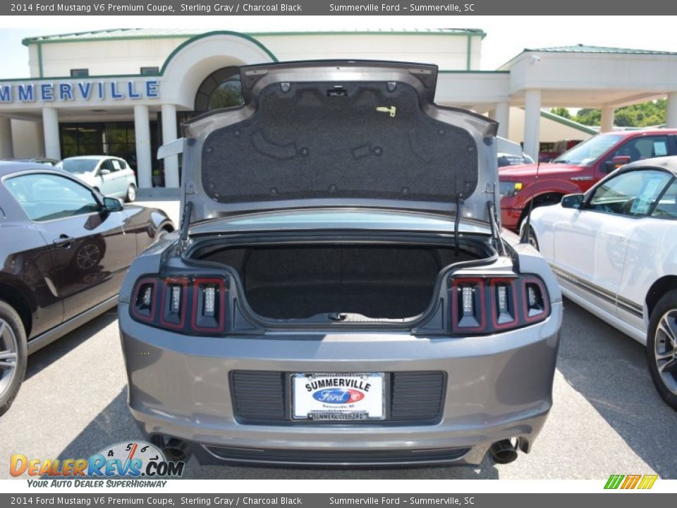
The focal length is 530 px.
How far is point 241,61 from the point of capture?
70.5 ft

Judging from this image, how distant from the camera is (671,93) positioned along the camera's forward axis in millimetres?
19688

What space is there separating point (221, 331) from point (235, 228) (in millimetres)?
728

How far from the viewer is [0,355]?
3369 millimetres

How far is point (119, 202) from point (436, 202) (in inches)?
133

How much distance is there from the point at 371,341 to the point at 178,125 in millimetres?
23343

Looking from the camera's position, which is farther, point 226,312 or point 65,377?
point 65,377

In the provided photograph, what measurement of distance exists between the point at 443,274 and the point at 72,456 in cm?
223

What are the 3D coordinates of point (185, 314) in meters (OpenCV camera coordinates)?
(-0.64, 0.25, 2.20)

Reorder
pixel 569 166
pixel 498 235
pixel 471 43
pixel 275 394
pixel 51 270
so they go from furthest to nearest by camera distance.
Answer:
pixel 471 43 > pixel 569 166 > pixel 51 270 > pixel 498 235 > pixel 275 394

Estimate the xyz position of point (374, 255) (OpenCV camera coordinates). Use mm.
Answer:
(238, 12, 3516)

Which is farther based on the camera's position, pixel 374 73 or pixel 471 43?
pixel 471 43

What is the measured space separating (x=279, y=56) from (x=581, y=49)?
14245mm

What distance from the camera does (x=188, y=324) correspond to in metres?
2.17

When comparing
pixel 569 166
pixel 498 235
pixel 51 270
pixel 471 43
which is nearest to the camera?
pixel 498 235

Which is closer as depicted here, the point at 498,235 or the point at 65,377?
the point at 498,235

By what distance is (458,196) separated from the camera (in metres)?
2.91

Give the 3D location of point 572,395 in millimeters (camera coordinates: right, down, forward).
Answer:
(1587, 957, 3564)

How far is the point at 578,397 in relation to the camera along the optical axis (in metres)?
3.53

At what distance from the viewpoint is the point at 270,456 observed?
83.0 inches

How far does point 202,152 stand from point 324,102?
72cm

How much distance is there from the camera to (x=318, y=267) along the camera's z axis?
139 inches

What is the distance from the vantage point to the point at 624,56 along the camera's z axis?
19.3m
